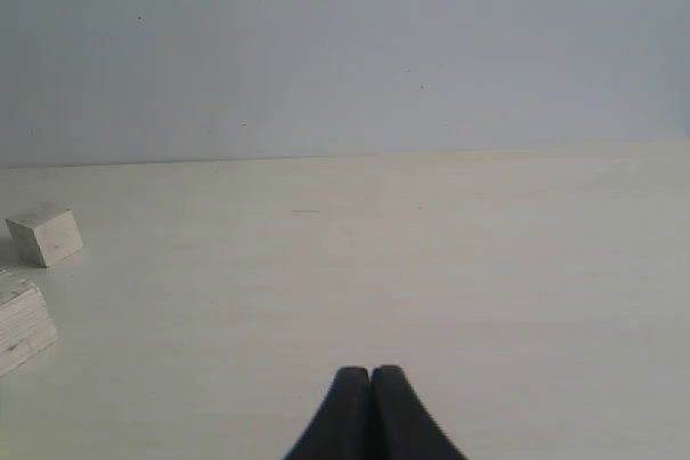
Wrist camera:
> What's the distance between the gripper's fingertips and the large pale cube located at x=26, y=324, in cm? Round it. Format: JSON
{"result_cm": 36}
